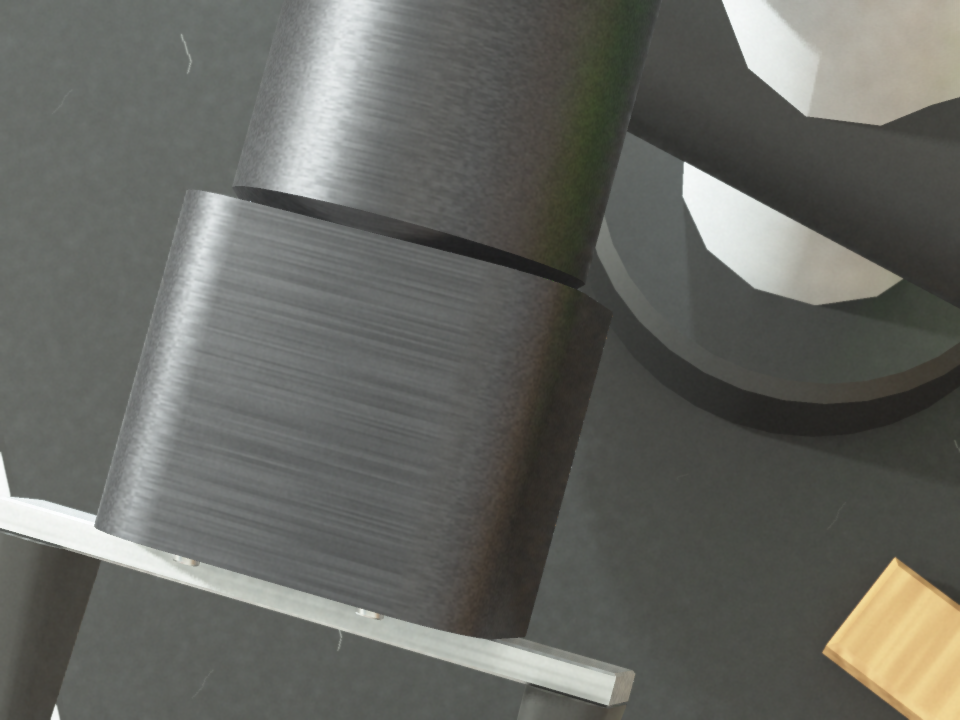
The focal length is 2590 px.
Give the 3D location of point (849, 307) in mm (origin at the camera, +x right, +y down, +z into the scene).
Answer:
(95, -14, 667)

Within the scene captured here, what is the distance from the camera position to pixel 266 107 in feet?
1.482

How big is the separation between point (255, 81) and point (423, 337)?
1.010 ft

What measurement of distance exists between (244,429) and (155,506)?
0.020m

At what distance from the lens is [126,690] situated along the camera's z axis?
26.29 inches

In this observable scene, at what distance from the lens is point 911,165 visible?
0.559 m

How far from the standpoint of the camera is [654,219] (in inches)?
26.57

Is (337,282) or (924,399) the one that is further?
(924,399)

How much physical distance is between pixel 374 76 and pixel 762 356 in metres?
0.248

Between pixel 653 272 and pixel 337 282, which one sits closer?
pixel 337 282

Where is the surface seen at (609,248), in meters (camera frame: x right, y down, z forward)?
(0.034, -0.029, 0.673)

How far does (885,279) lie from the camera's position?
25.91 inches

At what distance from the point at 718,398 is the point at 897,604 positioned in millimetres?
70

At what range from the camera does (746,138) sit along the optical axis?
0.576 meters

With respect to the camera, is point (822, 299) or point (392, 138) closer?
point (392, 138)

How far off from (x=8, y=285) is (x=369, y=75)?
0.292 metres

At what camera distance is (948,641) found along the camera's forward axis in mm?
660

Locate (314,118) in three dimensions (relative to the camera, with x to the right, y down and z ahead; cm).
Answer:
(-2.8, -4.1, 44.1)

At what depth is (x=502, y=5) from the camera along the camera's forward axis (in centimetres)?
43.5

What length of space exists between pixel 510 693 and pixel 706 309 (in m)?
0.111

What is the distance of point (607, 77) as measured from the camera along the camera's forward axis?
0.448m
